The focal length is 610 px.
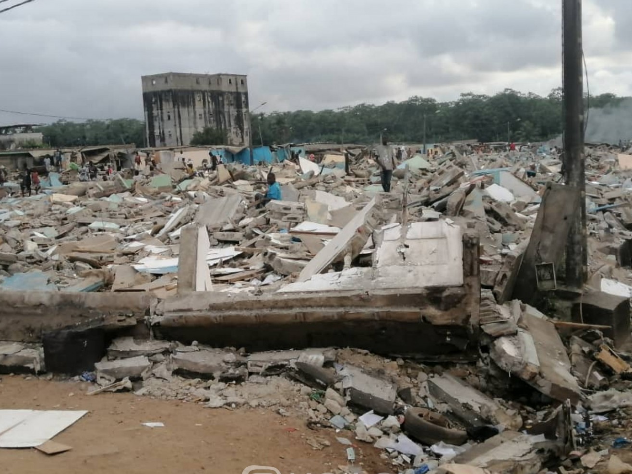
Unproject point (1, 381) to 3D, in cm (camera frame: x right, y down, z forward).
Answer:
(-267, 122, 523)

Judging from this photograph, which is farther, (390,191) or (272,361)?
(390,191)

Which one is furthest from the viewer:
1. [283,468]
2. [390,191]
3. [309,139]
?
[309,139]

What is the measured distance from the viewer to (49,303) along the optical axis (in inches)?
221

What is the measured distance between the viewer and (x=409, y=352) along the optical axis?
16.7 feet

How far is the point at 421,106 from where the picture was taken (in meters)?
63.9

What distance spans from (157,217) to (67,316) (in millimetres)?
9404

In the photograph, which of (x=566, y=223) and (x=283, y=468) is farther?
(x=566, y=223)

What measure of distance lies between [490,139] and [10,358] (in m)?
58.2

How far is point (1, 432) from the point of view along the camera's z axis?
3995 millimetres

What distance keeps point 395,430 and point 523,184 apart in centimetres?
1027

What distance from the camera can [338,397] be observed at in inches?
182

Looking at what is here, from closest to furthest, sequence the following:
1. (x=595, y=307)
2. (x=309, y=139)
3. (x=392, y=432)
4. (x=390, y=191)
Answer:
(x=392, y=432) → (x=595, y=307) → (x=390, y=191) → (x=309, y=139)

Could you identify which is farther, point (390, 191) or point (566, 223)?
point (390, 191)

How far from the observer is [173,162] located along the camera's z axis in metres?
27.7

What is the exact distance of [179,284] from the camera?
6.11 m

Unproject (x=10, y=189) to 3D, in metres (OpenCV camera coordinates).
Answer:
(-11.43, -1.78, 23.19)

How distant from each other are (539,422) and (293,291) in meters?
2.27

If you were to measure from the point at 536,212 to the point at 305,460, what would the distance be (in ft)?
29.4

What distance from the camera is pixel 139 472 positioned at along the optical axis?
346cm

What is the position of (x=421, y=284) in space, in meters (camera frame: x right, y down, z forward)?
(0.87, 0.39, 5.02)

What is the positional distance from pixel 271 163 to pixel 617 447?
93.8 feet

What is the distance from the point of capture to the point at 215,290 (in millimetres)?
7285
